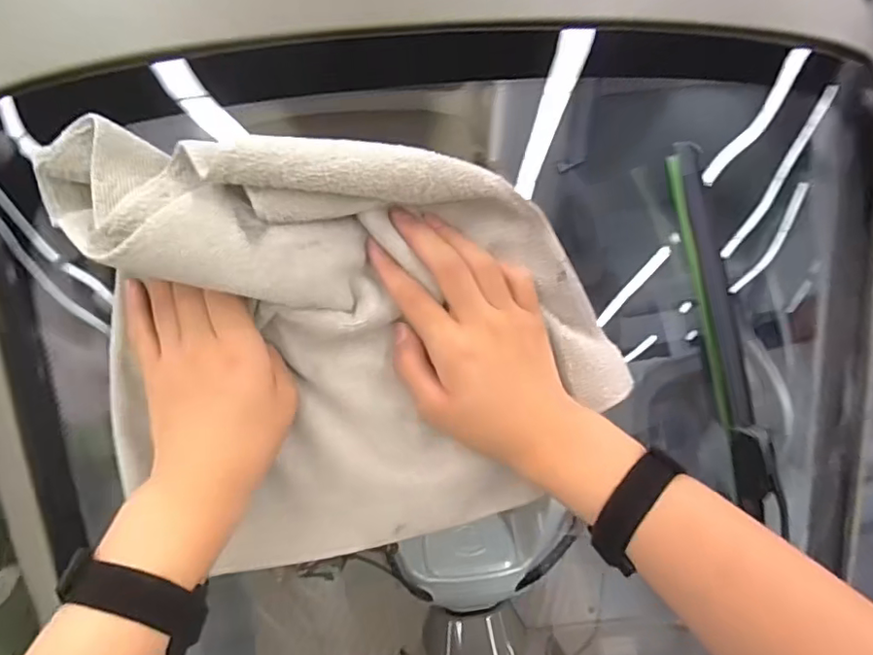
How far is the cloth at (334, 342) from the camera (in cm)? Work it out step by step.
Opposite edges: (108, 372), (632, 376)
Actual size: about 33.9 cm
Apparent size = sqrt((632 - 108)^2 + (376 - 372)^2) = 524 px
Focal length: about 580 px
Distance = focal length * actual size / apparent size = 580 * 33.9 / 524 = 37.5 cm
